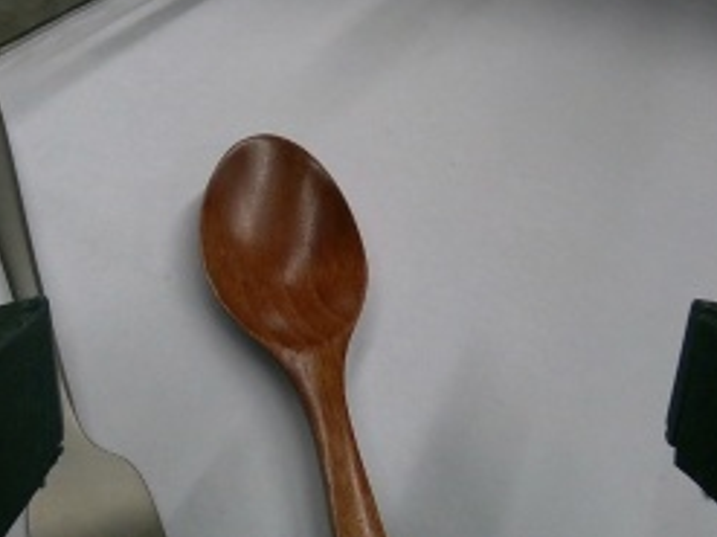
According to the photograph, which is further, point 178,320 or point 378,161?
point 378,161

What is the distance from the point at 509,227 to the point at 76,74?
0.498 feet

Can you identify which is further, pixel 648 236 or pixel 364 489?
pixel 648 236

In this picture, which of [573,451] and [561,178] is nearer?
[573,451]

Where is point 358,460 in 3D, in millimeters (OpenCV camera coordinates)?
(0, 40, 130)

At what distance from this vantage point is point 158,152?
0.189 meters

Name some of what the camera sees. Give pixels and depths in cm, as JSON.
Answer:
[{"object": "brown wooden spoon", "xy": [294, 291], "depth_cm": 15.2}]

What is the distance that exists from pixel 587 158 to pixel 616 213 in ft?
0.093

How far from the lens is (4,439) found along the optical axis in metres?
0.068

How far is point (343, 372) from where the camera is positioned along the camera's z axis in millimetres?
142

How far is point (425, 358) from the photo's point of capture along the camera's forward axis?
15.9 centimetres

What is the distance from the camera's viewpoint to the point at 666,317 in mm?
187

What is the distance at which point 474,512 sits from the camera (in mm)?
135

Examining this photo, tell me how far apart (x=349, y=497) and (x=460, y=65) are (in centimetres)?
19.1

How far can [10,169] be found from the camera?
0.168 metres

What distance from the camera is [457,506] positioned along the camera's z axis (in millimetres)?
135

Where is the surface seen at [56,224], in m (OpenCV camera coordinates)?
(-0.081, -0.012, 0.163)
